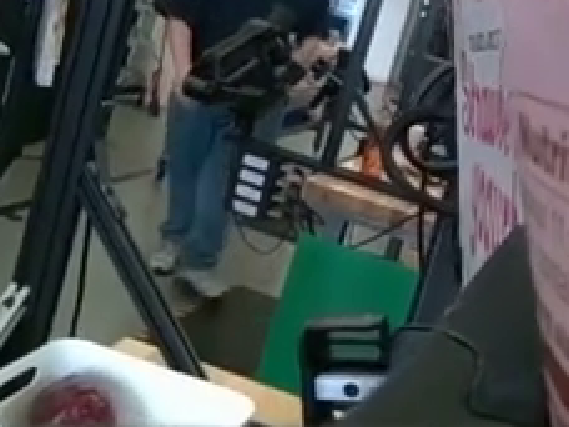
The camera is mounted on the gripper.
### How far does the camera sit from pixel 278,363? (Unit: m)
2.12 meters

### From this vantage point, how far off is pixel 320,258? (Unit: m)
2.07 meters

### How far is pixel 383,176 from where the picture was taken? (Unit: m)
2.26 meters

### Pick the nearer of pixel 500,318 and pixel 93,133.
Pixel 500,318

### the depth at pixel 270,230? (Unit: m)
2.31 meters

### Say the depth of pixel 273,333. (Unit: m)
2.13 meters

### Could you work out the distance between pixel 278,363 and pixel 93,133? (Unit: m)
1.42 meters

